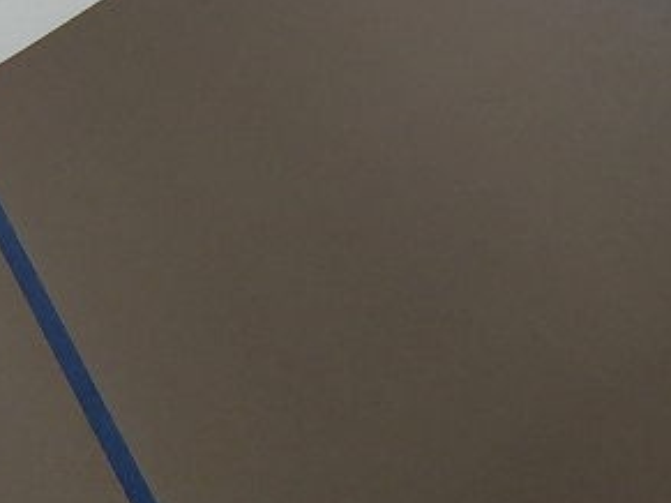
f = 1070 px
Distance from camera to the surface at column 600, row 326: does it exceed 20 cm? Yes.
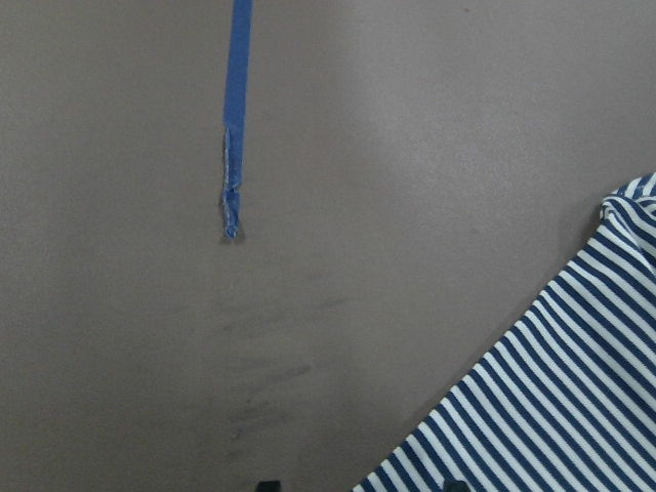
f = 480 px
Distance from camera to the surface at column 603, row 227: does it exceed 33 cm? No.
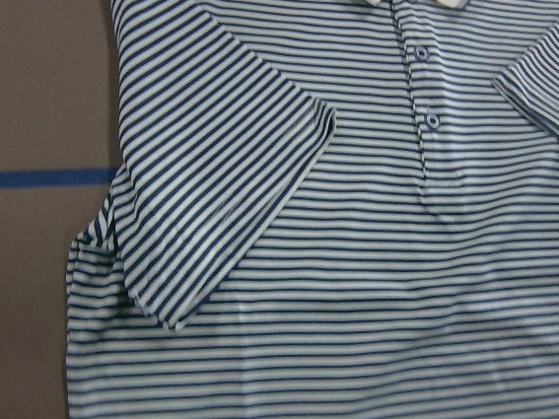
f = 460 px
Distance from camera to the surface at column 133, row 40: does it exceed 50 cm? No.
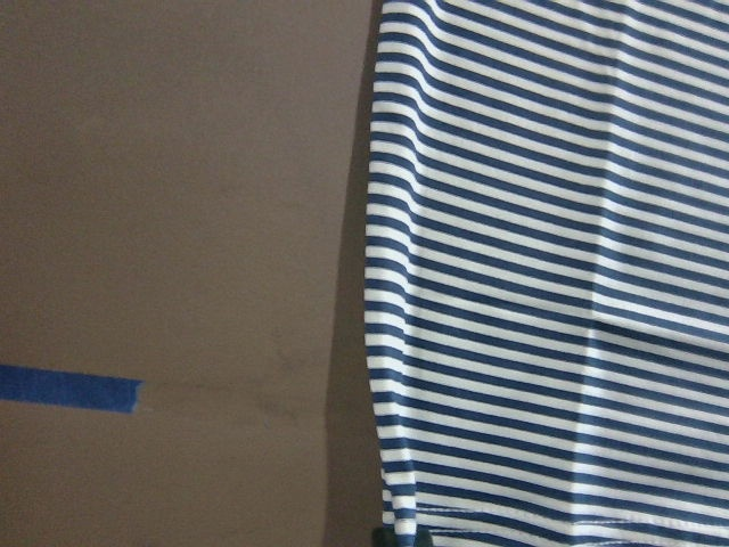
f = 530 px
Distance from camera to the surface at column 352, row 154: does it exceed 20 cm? No.
